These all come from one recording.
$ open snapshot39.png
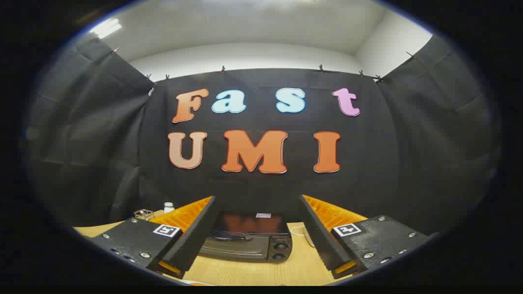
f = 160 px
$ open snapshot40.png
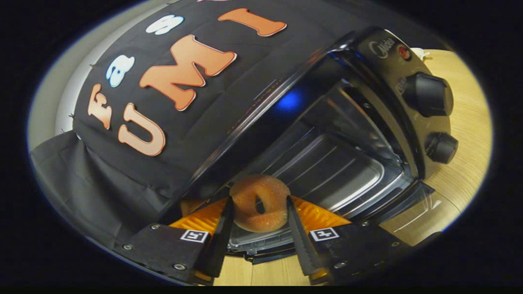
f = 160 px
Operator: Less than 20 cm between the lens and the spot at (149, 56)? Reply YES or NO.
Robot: NO
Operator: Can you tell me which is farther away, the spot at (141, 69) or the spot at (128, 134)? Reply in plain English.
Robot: Checking the spot at (141, 69) against the spot at (128, 134), the farther from the camera turns out to be the spot at (128, 134).
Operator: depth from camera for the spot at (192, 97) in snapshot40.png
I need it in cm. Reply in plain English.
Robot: The z-distance from the camera to the spot at (192, 97) in snapshot40.png is 52.3 cm.
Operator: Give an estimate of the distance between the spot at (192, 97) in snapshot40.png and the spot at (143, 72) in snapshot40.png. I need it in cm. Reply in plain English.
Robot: The real-world distance between the spot at (192, 97) in snapshot40.png and the spot at (143, 72) in snapshot40.png is approximately 26.5 cm.
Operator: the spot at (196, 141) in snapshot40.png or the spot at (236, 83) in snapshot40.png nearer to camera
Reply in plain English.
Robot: Between the spot at (196, 141) in snapshot40.png and the spot at (236, 83) in snapshot40.png, the lens is nearest to the spot at (236, 83) in snapshot40.png.
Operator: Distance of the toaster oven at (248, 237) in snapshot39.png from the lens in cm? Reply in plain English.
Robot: The picture puts the toaster oven at (248, 237) in snapshot39.png at a depth of 33.3 cm.
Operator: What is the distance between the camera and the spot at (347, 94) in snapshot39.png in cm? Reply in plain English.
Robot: Looking through the camera, the spot at (347, 94) in snapshot39.png is about 87.9 cm away.
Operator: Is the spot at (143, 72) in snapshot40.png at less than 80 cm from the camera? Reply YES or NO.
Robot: YES
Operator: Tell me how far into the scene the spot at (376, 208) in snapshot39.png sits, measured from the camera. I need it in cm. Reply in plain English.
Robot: The depth at the spot at (376, 208) in snapshot39.png is 73.0 cm.
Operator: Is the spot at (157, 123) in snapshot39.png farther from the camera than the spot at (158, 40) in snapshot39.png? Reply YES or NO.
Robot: NO
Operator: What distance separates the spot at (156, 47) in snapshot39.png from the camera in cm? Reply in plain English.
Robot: The spot at (156, 47) in snapshot39.png has a depth from the camera of 139.0 cm.
